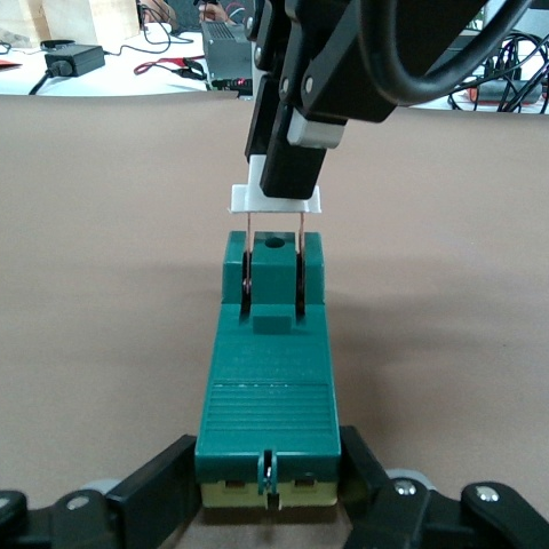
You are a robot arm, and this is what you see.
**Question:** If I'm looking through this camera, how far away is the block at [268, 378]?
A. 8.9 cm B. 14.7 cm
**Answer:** B

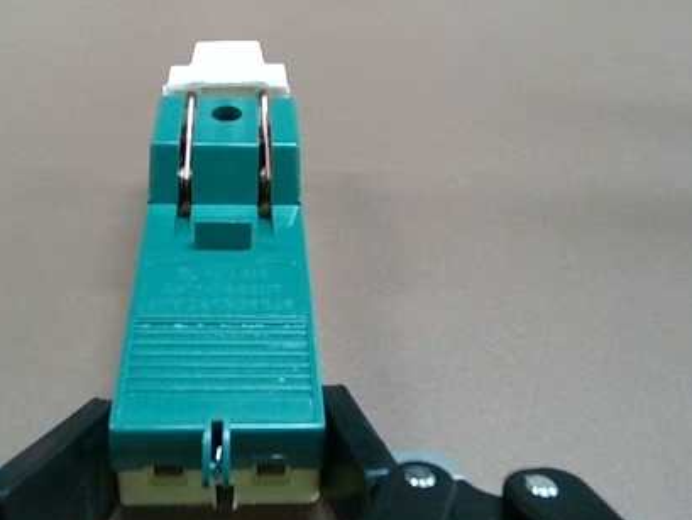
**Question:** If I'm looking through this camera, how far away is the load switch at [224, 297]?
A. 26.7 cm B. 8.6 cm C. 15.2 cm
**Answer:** C

